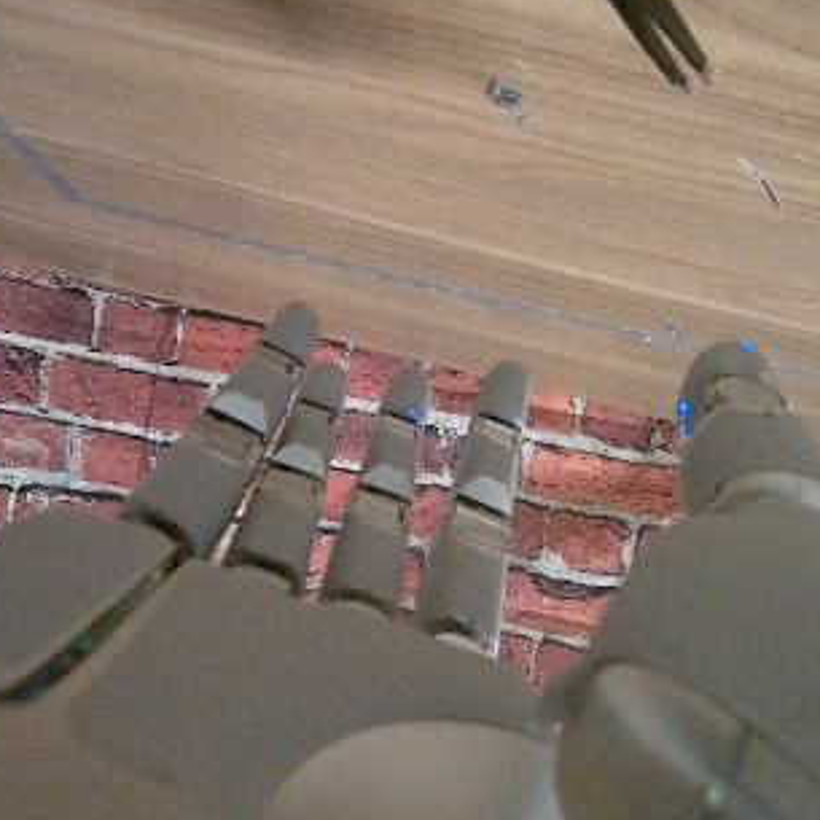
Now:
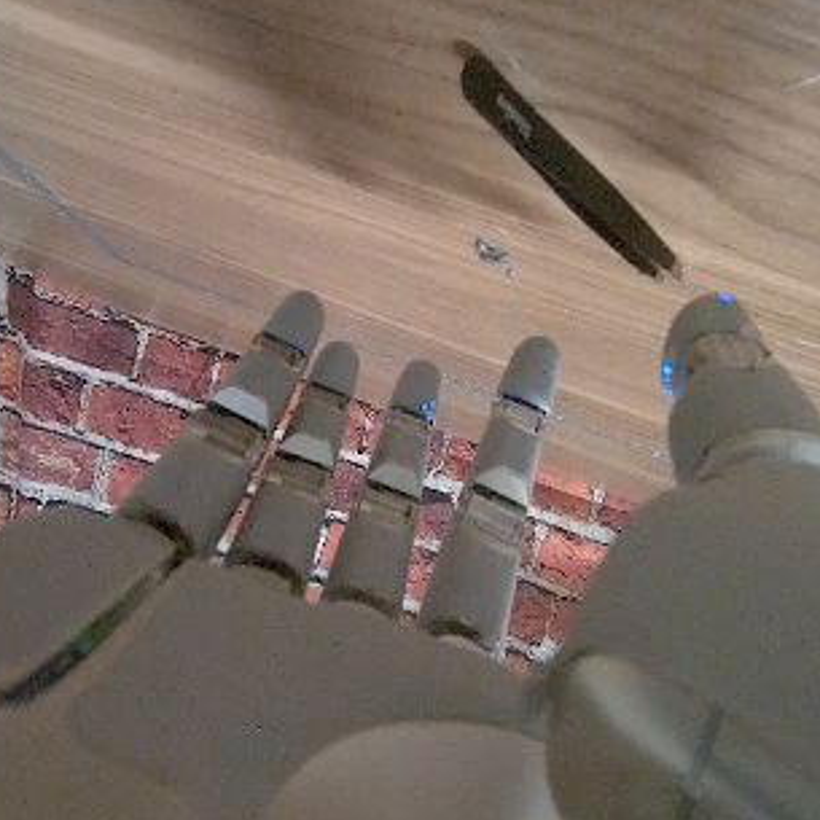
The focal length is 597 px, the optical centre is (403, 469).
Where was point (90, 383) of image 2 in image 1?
[48, 357]
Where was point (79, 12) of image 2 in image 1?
out of view
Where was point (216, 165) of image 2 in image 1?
[201, 37]
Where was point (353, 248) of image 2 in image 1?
[348, 126]
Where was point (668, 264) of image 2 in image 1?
[698, 66]
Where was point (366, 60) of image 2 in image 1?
out of view
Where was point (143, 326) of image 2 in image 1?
[97, 291]
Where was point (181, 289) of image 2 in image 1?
[144, 229]
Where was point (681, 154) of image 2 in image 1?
out of view
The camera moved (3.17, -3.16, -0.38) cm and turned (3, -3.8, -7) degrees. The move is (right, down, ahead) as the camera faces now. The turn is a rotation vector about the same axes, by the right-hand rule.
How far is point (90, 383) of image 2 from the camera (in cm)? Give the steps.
In image 1: (48, 357)
Lens distortion: small, but non-square pixels can throw off triangulation
Depth by eye ≈ 71.1 cm
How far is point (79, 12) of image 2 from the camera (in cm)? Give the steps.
In image 1: out of view, so can't triangulate
Depth by eye ≈ 17.0 cm
